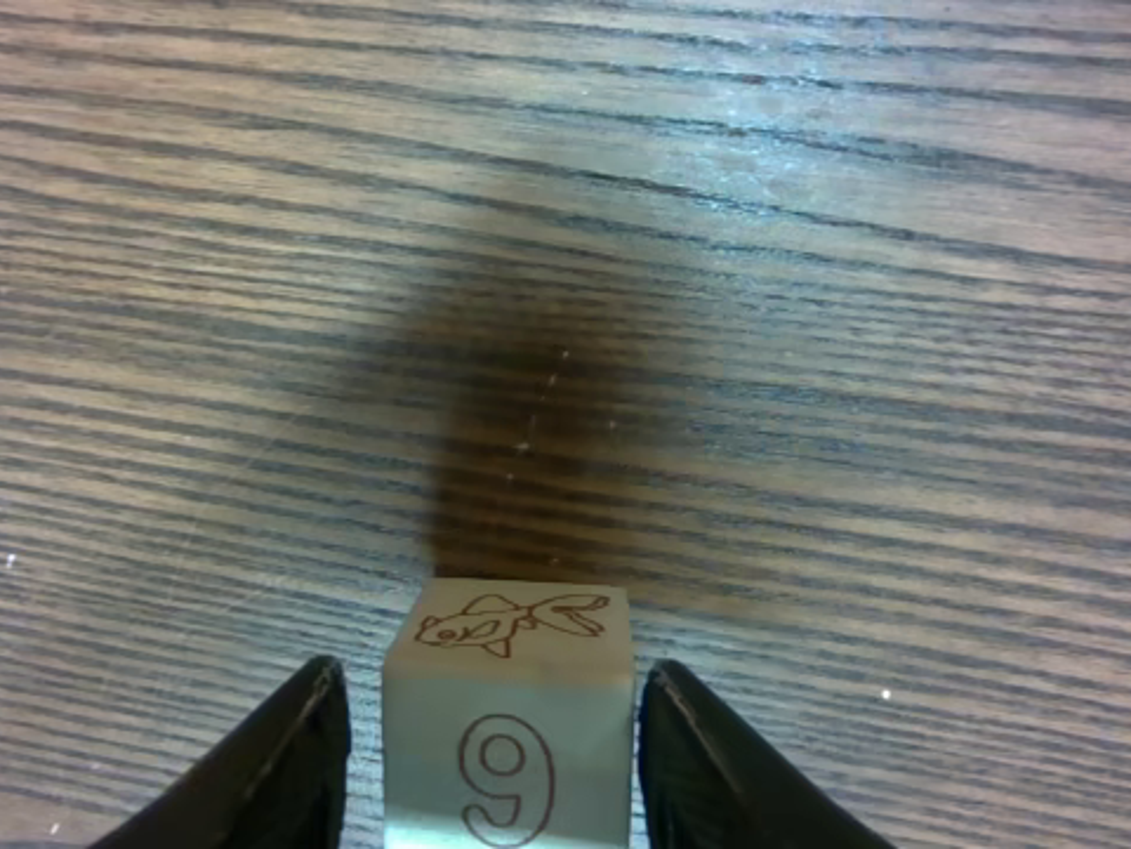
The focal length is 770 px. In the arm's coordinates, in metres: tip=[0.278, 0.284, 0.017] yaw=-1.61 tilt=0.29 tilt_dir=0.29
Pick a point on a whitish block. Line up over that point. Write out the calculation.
Whitish block: pixel (510, 656)
Spot straight below the gripper: (488, 702)
Error right in the image ≈ 0.003 m
Error up in the image ≈ 0.006 m
Image right, in the arm's axes = (cos(yaw), sin(yaw)) = (cos(-1.61), sin(-1.61)) = (-0.039, -0.999)
Image up, in the arm's axes = (-sin(yaw), cos(yaw)) = (0.999, -0.039)
Move = error right × image right + error up × image up = 0.003 × (-0.039, -0.999) + 0.006 × (0.999, -0.039) = (0.006, -0.003) m
New position = tip + move = (0.278, 0.284) + (0.006, -0.003) = (0.284, 0.281) m
Distance to move = √(0.006² + (-0.003)²) = 0.007 m
Lined up already (within 0.02 m)? 0.007 < 0.02, so yes
